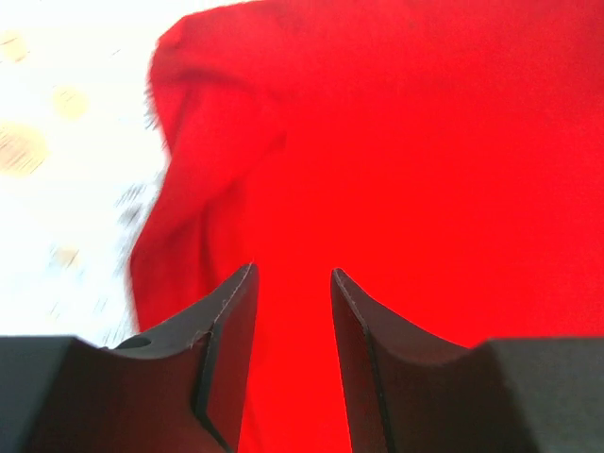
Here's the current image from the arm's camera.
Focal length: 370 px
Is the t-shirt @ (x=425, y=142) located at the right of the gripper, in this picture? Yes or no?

yes

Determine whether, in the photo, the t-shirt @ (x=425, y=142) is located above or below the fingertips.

above

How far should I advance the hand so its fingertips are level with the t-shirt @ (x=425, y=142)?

12.8 cm

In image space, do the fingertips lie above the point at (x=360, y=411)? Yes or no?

yes

